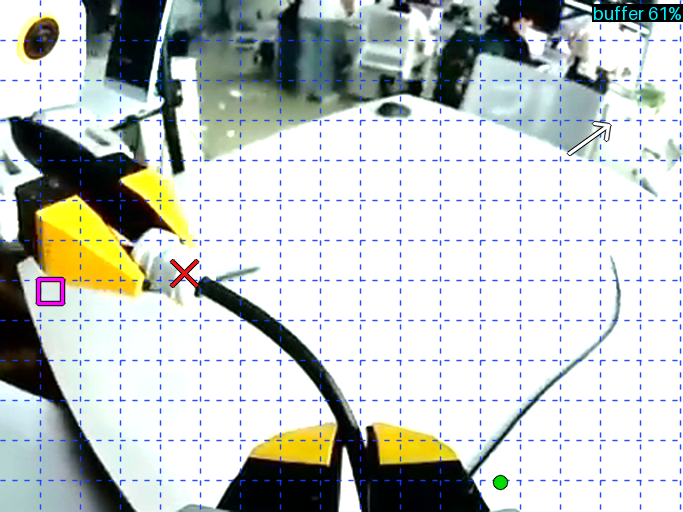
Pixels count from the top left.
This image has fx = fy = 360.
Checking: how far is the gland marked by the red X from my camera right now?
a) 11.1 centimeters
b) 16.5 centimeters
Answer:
a
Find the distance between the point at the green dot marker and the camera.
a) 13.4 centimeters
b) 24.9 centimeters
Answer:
b
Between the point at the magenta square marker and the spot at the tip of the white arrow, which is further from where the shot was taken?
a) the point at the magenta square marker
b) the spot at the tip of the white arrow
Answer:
b
